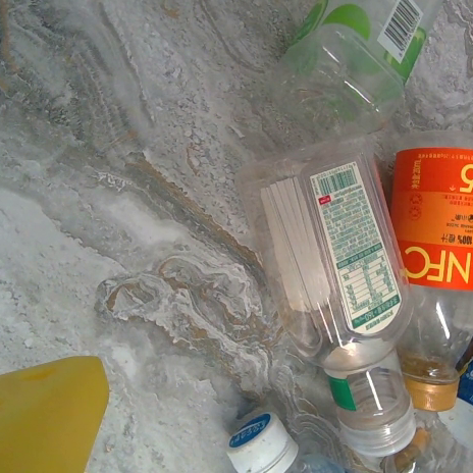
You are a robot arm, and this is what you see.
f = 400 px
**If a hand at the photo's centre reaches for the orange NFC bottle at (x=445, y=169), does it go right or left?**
right

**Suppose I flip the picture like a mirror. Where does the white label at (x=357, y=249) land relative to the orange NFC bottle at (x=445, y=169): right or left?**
right

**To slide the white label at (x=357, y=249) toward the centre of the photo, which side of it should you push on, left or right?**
right

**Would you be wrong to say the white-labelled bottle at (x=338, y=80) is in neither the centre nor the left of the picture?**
no

